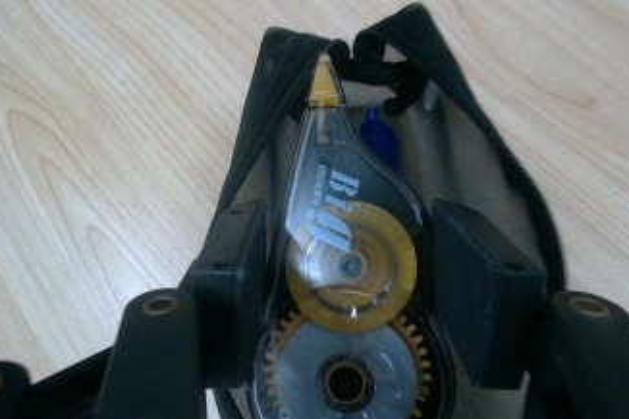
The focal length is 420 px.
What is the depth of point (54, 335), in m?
0.189
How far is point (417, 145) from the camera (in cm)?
20.2
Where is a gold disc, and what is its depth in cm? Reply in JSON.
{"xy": [350, 284], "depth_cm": 9.7}
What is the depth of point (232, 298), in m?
0.075
